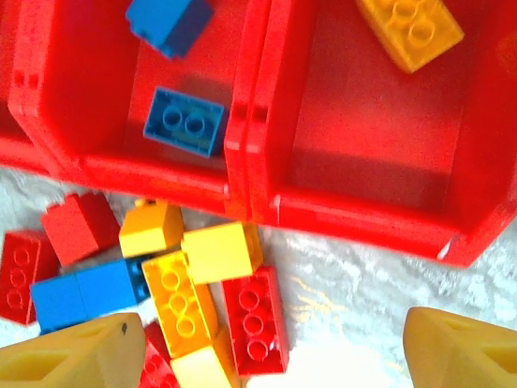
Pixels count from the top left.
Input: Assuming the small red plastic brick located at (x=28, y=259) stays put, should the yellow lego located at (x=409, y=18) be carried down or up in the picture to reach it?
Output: down
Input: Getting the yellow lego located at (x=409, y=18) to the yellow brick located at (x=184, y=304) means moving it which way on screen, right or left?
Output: left
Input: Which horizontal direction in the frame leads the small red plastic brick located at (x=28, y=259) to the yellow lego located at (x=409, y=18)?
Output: right
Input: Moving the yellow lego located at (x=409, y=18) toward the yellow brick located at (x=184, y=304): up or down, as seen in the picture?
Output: down
